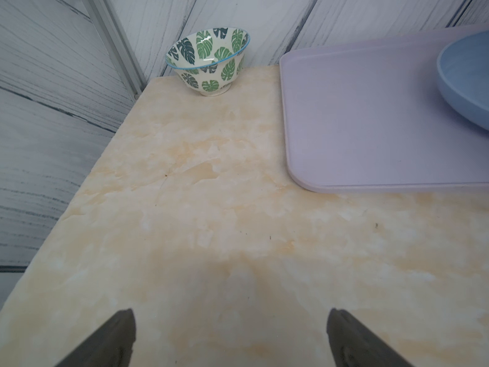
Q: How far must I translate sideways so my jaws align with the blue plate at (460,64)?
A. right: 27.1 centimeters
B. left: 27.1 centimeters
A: A.
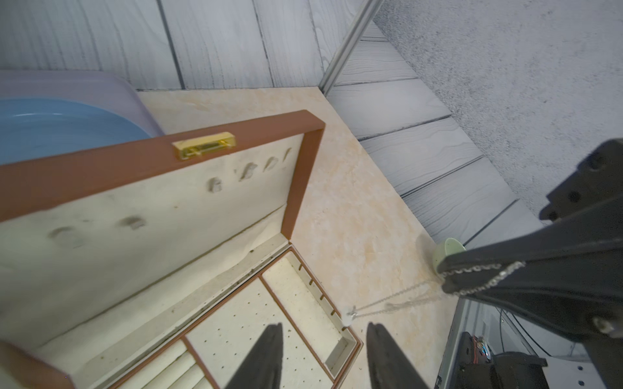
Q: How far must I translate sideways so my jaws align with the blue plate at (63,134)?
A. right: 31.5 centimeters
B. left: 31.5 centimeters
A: B.
